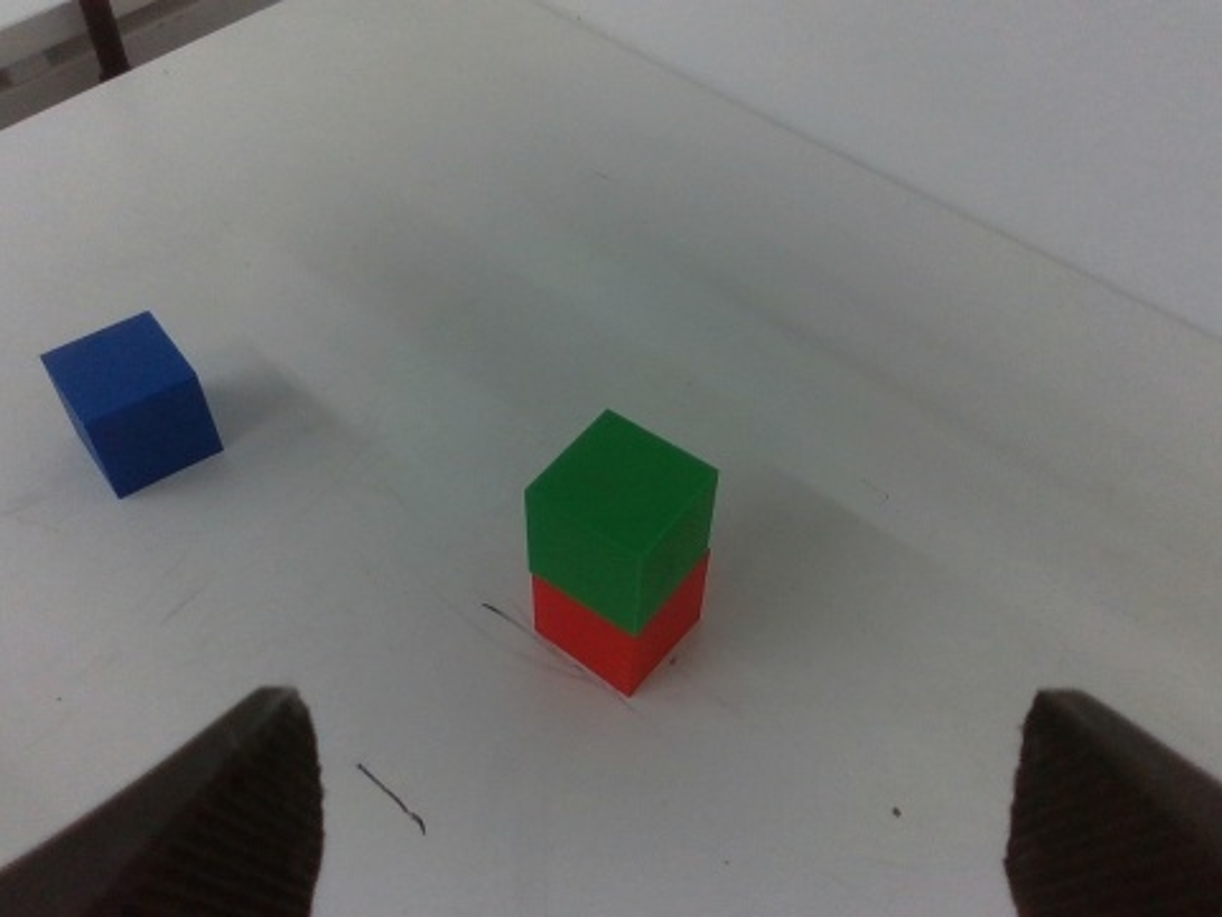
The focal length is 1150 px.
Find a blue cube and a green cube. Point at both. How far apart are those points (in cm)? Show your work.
Blue cube: at (120, 373), depth ≈ 48.8 cm
Green cube: at (619, 500), depth ≈ 38.8 cm
Difference across the image ≈ 21.5 cm
Depth difference = 48.8 - 38.8 = 10.0 cm
Straight-line distance = √(difference across the image² + depth difference²) = √(21.5² + 10.0²) = 23.7 cm
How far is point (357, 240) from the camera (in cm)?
63.9
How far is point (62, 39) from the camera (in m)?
0.790
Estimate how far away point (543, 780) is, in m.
0.431
